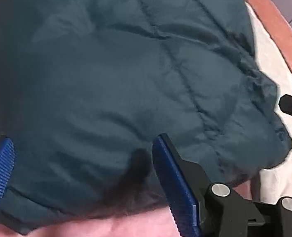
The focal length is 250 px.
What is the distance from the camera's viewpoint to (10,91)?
12.8 centimetres

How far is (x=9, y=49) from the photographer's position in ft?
0.436

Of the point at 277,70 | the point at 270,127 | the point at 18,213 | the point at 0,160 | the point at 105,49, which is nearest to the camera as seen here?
the point at 0,160

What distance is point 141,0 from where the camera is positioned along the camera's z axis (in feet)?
0.524

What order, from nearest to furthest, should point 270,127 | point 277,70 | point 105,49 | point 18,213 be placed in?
point 18,213, point 105,49, point 270,127, point 277,70

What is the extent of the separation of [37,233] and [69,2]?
0.173m

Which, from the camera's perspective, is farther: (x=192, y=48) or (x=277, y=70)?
(x=277, y=70)

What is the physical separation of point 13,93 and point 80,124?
0.141ft

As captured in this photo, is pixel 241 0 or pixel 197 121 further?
pixel 241 0

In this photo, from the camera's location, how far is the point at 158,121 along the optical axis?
143 millimetres

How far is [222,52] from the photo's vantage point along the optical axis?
0.574 ft

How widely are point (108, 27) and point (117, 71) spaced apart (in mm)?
31

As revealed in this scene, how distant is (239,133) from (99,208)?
100 millimetres

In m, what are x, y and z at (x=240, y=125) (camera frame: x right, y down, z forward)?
(0.066, 0.007, 0.168)

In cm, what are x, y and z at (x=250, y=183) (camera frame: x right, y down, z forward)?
(15.9, 10.0, 35.2)

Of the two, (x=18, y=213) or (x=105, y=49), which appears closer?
(x=18, y=213)

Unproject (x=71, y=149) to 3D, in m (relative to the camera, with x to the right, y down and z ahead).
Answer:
(-0.036, 0.016, 0.124)

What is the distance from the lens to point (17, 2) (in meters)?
0.141

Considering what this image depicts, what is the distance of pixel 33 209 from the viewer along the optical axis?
12.1 cm

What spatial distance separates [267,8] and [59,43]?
92.3 cm

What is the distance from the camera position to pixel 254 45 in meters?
0.202

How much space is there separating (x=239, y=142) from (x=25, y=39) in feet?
0.499

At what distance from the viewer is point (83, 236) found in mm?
193
